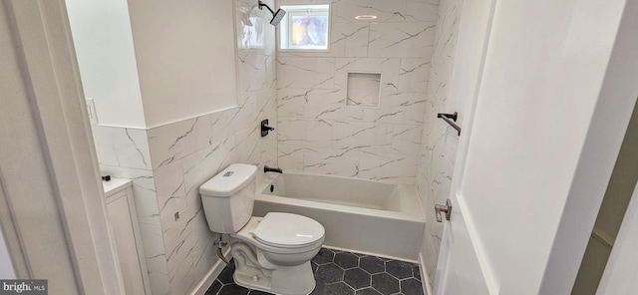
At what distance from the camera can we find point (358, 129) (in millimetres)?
2650

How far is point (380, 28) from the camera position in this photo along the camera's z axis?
7.71 ft

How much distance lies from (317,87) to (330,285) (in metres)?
1.73

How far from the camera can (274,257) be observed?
1.61 m

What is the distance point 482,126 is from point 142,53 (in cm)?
131

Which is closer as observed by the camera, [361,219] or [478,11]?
[478,11]

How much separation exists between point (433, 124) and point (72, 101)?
82.2 inches

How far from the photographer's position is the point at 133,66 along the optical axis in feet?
3.60

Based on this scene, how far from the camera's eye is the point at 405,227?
2031 millimetres

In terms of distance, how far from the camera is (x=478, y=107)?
0.80 m

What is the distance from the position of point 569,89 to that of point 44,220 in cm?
77

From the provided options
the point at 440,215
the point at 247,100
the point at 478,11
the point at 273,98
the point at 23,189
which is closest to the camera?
the point at 23,189

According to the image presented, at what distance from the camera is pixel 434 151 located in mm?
1925

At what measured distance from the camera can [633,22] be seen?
30 cm

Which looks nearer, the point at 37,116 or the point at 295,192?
the point at 37,116

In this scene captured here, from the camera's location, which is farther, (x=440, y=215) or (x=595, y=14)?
(x=440, y=215)

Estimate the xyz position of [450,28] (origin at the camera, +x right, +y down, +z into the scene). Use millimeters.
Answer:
(872, -792, 1757)

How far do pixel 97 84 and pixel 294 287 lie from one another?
155cm

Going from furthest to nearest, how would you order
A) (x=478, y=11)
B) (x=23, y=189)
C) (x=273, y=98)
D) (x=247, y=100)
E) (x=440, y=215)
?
(x=273, y=98)
(x=247, y=100)
(x=478, y=11)
(x=440, y=215)
(x=23, y=189)

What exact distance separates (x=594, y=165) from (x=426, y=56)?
2216 mm

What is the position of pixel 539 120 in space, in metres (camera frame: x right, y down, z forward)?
(0.39, -0.05, 0.47)

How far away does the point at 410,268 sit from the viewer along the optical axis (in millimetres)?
2004

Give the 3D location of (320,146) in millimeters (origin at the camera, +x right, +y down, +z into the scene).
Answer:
(16, -16, 2773)
